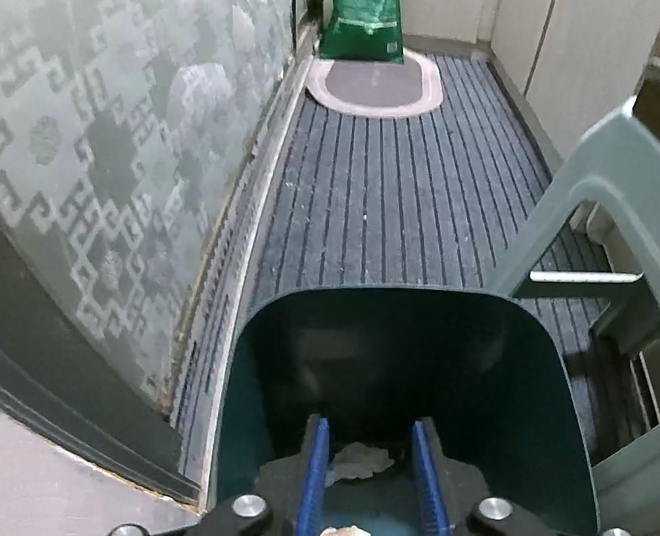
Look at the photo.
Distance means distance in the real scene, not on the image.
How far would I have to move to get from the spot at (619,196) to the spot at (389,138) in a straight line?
29.1 inches
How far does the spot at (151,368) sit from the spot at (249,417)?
5.0 inches
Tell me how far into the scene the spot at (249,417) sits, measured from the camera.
11.0 inches
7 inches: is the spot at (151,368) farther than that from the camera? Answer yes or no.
yes
